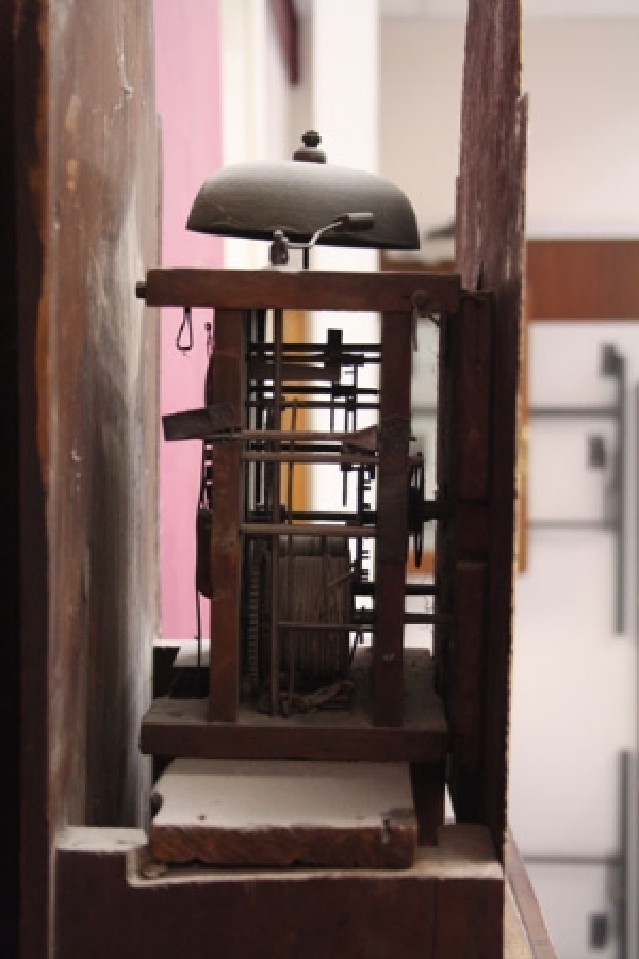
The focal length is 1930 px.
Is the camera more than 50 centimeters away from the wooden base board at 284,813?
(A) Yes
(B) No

A

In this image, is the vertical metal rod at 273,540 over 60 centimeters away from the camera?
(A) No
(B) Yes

B

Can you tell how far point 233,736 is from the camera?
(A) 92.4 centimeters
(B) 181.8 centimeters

A

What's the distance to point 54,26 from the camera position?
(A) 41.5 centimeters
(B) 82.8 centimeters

B

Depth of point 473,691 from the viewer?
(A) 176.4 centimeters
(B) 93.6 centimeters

B

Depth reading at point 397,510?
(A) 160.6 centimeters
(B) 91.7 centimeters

B

